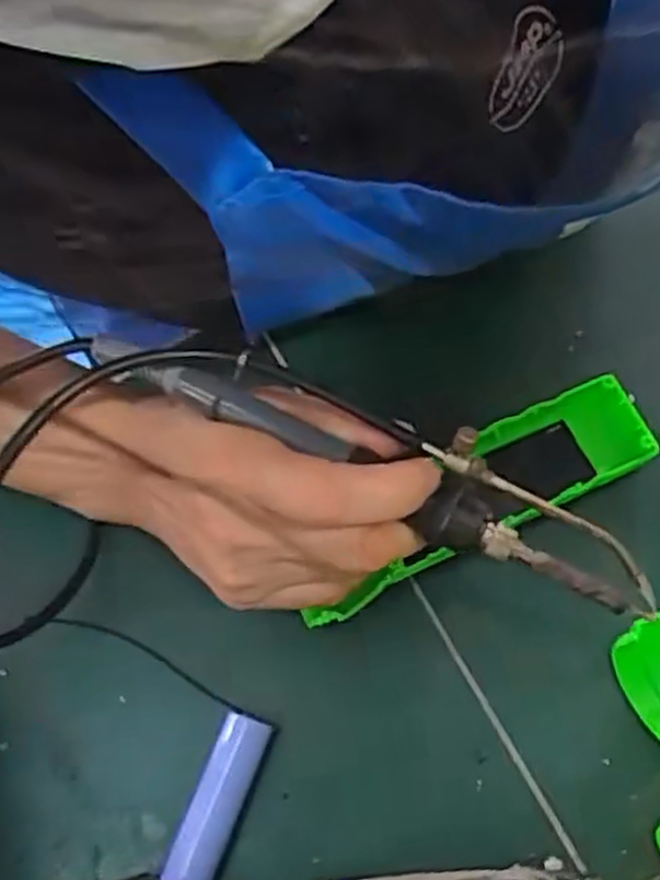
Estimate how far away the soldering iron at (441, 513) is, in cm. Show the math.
Opposite edges: (97, 361), (633, 563)
Physical size parallel to the image plane ≈ 19.5 cm
Apparent size = sqrt((633 - 97)^2 + (563 - 361)^2) = 573 px
Focal length ≈ 840 px
Depth = focal length * physical size / apparent size = 840 * 19.5 / 573 = 28.6 cm
